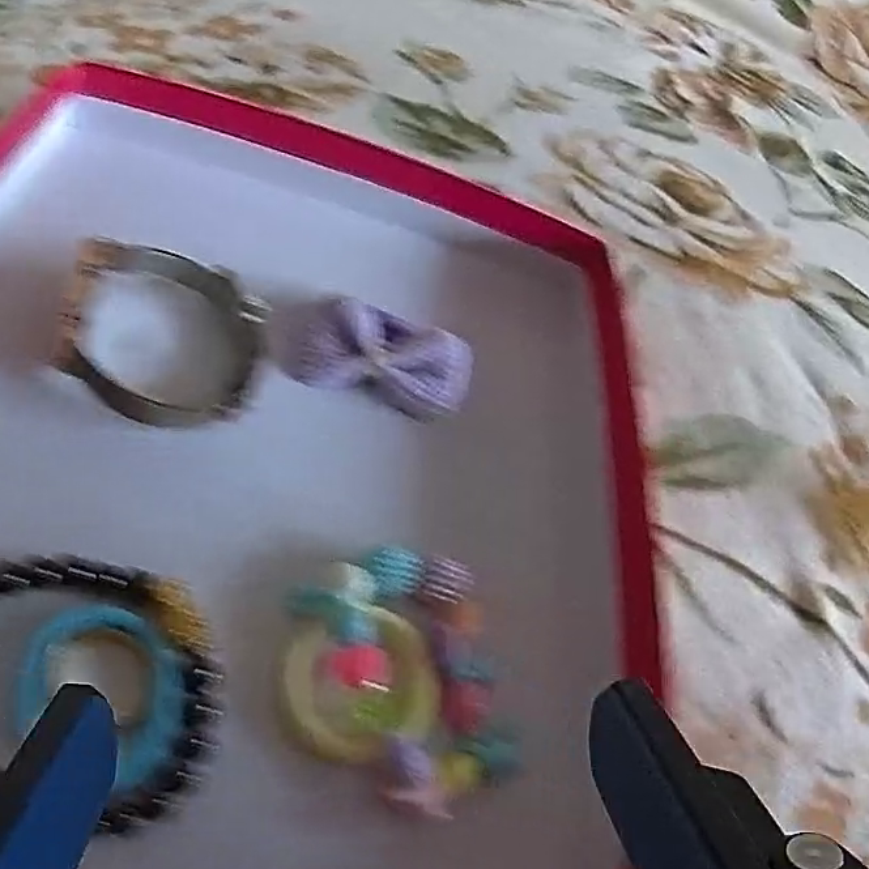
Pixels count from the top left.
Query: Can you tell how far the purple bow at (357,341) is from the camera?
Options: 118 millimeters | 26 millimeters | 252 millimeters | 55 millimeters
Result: 252 millimeters
